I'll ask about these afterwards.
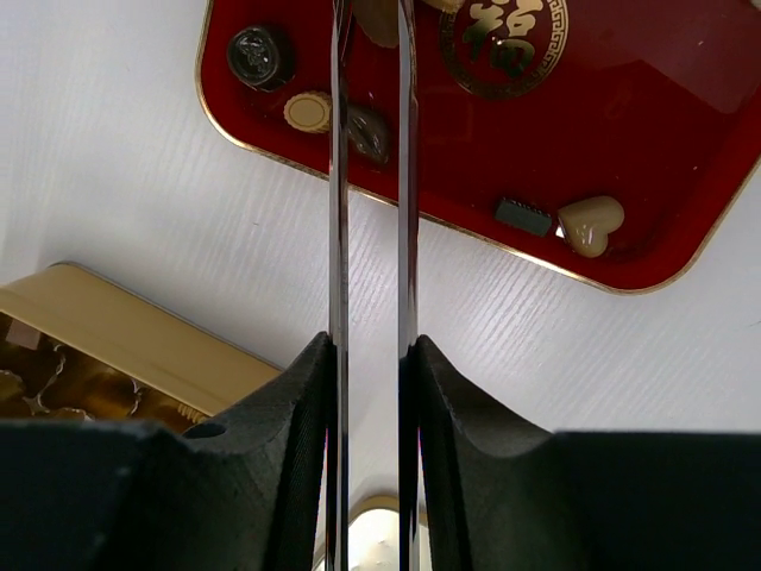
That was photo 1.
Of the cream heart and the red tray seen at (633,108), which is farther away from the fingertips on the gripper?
The red tray.
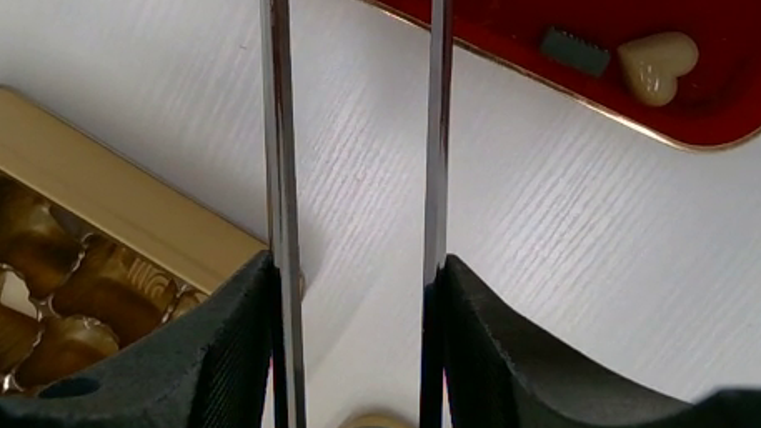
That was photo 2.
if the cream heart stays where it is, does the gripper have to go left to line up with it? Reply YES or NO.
NO.
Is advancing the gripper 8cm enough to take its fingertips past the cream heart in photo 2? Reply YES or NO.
NO.
